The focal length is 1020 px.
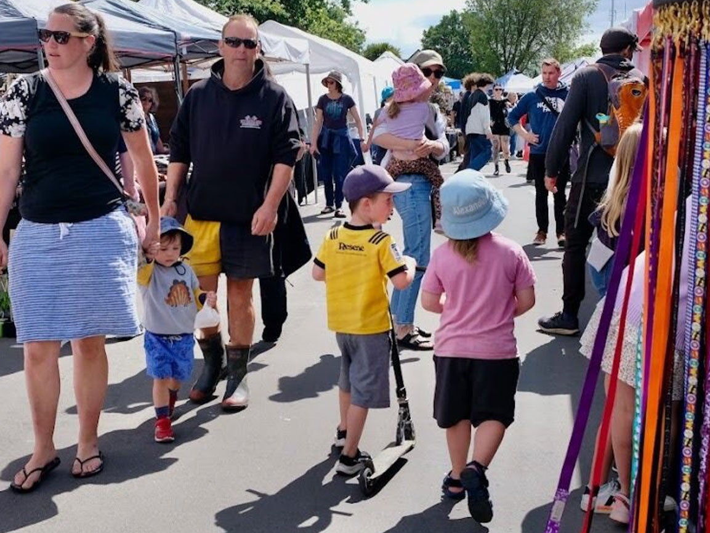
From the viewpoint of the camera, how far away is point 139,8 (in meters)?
10.6

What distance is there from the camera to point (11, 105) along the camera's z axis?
13.4ft

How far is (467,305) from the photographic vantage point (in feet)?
12.9

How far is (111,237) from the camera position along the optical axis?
166 inches

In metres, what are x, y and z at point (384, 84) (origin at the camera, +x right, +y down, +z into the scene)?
(0.83, -5.12, 28.54)

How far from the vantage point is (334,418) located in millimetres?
5119

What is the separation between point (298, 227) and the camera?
18.6 feet

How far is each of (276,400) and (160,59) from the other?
727 centimetres

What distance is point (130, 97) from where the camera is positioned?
4334 millimetres

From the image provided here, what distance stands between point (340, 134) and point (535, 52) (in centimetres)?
6010

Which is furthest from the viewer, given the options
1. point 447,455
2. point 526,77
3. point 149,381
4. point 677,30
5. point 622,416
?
point 526,77

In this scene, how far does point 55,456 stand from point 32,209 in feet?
3.58

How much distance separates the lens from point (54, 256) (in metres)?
4.12

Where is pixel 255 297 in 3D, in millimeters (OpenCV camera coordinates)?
(-779, 246, 7953)

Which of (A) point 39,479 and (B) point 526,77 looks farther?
(B) point 526,77

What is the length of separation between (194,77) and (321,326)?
1387 cm

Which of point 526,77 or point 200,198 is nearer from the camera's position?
point 200,198

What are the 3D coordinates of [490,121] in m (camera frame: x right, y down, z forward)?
(1.56, -1.67, 11.80)

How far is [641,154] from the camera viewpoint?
8.50 feet

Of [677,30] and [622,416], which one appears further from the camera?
[622,416]

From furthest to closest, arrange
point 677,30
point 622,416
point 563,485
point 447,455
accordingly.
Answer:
point 447,455 → point 622,416 → point 563,485 → point 677,30

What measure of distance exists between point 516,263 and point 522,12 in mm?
67642

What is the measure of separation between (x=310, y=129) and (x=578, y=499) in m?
15.9
